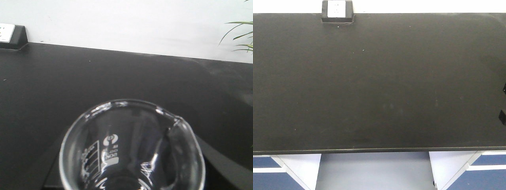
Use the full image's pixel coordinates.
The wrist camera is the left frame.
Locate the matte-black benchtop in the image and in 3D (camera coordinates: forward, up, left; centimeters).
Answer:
(79, 71), at (68.1, 5.9, 15.9)

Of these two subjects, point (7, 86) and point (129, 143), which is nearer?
point (129, 143)

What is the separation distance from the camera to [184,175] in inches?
3.66

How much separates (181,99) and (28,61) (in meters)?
0.542

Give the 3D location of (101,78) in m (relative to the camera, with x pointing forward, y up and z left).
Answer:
(0.653, 0.031, 0.081)

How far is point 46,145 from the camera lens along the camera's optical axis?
40.9 centimetres

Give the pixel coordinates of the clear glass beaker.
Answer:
[130, 150]

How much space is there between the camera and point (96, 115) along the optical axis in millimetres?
110

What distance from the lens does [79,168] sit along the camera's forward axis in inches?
3.77

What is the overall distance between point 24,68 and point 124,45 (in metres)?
0.404

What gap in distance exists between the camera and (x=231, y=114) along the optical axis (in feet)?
1.859

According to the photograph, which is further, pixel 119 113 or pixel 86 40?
pixel 86 40

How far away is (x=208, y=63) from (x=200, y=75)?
0.138m

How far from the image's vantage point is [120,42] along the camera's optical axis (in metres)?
0.853

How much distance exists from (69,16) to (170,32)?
16.55 inches

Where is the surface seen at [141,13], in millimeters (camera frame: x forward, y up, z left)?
(787, 300, -63)

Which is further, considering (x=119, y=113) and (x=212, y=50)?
(x=212, y=50)

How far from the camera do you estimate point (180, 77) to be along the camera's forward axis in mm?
724

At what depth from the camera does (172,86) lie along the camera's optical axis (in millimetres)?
665
